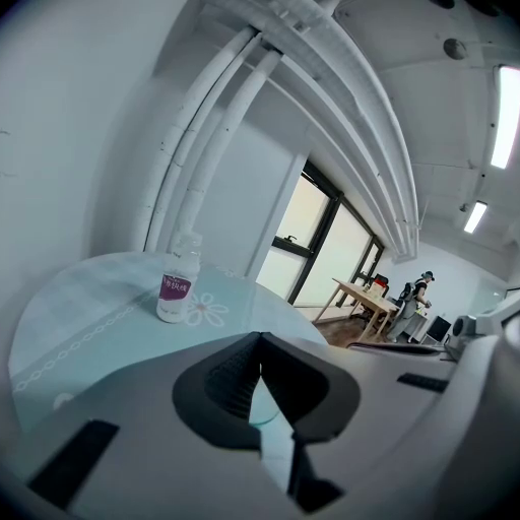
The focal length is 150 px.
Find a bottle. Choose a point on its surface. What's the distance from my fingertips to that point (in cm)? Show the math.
Where the fingertips would meet: pixel (265, 330), depth ≈ 11.0 cm
Bottle: pixel (182, 268), depth ≈ 26.2 cm
Forward = object depth − fingertip depth = 26.2 − 11.0 = 15.2 cm
Right of the fingertips ≈ -14.0 cm
Down from the fingertips ≈ -3.7 cm
Total distance = √(forward² + right² + down²) = √(15.2² + (-14.0)² + (-3.7)²) = 21.0 cm
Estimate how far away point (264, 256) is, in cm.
116.9
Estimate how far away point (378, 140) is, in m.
0.822
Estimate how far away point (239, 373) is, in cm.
7.2
